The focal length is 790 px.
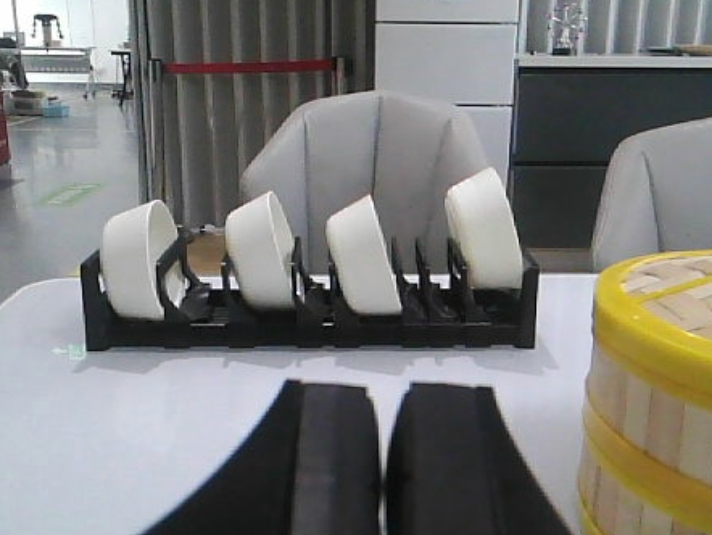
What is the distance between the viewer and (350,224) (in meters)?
0.70

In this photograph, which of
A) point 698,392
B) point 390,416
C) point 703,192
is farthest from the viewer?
point 703,192

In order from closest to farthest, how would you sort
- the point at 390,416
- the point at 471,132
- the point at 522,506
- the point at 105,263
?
the point at 522,506 < the point at 390,416 < the point at 105,263 < the point at 471,132

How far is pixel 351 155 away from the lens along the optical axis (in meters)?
1.51

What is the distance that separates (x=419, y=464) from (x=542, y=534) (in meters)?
0.02

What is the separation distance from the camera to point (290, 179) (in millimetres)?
1469

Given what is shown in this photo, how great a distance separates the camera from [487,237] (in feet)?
2.29

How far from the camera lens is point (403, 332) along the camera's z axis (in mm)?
707

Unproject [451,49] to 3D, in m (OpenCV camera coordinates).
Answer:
(0.353, -0.804, 2.896)

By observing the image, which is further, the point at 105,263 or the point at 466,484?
the point at 105,263

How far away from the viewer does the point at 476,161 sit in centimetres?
142.1

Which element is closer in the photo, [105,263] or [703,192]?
[105,263]

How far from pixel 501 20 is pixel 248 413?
2.54 m

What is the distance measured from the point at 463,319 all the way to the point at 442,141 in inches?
30.41

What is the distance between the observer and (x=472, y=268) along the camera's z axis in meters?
0.71

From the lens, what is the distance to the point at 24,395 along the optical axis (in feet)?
2.05

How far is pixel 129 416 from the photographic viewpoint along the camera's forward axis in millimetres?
594

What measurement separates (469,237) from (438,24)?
2.35 m

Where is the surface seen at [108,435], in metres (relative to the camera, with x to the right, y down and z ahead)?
(-0.173, 0.118, 0.565)

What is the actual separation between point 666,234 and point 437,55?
2.02 meters

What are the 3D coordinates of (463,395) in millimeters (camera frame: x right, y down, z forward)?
(15, 18, 112)

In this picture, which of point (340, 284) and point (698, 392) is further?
point (340, 284)

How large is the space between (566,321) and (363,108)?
83.2 cm
